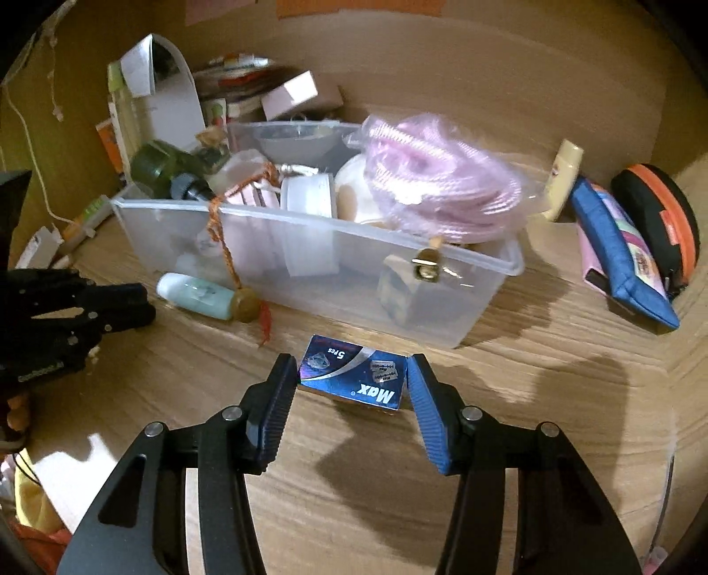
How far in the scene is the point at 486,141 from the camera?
0.27m

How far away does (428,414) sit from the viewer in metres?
0.08

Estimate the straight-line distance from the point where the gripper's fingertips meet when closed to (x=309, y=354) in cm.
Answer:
2.2

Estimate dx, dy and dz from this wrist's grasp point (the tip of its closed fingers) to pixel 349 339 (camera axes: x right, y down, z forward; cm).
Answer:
(-0.1, -0.9, 3.0)

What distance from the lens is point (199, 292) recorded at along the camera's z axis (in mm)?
165

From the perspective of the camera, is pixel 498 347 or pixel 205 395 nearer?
pixel 205 395

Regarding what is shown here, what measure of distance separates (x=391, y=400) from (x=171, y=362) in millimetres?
136

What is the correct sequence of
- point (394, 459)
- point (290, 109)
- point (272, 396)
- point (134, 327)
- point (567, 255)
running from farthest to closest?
point (290, 109)
point (567, 255)
point (134, 327)
point (394, 459)
point (272, 396)

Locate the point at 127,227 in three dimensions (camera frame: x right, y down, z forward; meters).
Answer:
(-0.170, -0.051, 0.154)

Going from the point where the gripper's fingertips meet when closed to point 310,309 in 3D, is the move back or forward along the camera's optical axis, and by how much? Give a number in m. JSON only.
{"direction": "forward", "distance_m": 0.038}

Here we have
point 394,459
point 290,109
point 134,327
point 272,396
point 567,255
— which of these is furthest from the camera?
point 290,109

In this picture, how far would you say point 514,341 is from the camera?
0.16 metres

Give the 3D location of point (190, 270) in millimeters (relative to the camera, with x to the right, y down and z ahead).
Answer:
(-117, -17, 178)

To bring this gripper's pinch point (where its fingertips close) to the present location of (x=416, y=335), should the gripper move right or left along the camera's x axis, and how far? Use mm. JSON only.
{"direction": "right", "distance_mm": 37}

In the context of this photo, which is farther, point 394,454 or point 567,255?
point 567,255

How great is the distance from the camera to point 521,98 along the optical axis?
20.8 cm

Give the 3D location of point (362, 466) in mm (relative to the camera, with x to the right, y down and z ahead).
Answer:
(6, 83, 112)

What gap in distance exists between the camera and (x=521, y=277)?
0.643ft

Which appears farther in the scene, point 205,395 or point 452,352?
point 452,352

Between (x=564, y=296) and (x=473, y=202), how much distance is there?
0.17 m

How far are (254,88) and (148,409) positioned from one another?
32.0 cm

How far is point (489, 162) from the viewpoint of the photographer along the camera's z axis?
0.355 ft

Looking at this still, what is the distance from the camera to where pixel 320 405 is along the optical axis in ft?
0.44

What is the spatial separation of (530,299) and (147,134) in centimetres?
48.8

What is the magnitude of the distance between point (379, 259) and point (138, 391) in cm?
16.7

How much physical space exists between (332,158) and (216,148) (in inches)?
4.66

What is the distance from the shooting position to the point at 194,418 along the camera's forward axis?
0.401 feet
